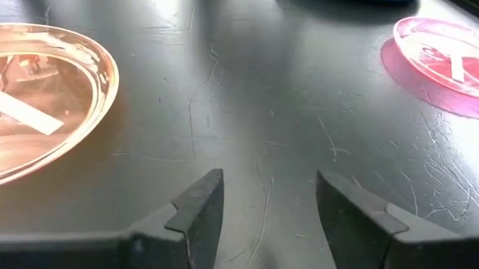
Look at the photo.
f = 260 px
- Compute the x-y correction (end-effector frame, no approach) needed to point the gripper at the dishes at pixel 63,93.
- Left: 149 millimeters and up: 21 millimeters.
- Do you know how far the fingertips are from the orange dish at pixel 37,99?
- Around 188 millimeters.
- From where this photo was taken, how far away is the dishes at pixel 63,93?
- Around 194 millimeters.
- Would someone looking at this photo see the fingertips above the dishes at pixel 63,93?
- No.
